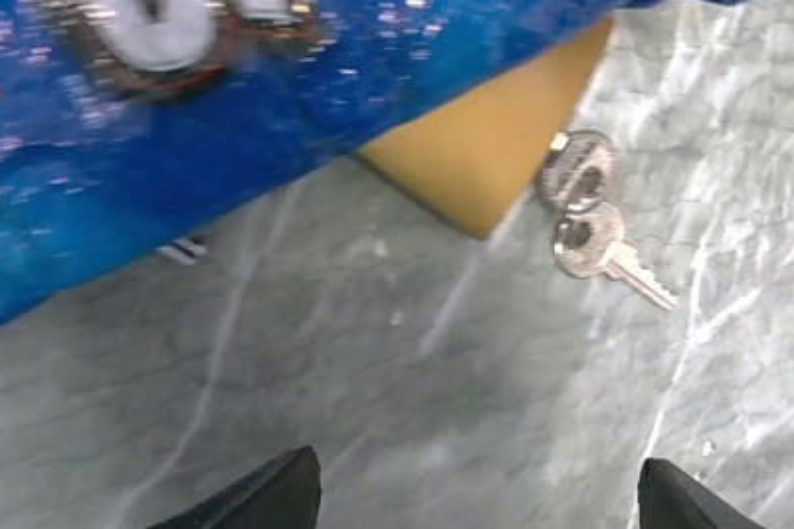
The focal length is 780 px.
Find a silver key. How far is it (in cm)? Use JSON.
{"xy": [575, 177], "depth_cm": 17.8}
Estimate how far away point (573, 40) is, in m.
0.160
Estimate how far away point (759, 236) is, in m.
0.225
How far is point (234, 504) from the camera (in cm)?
11.2
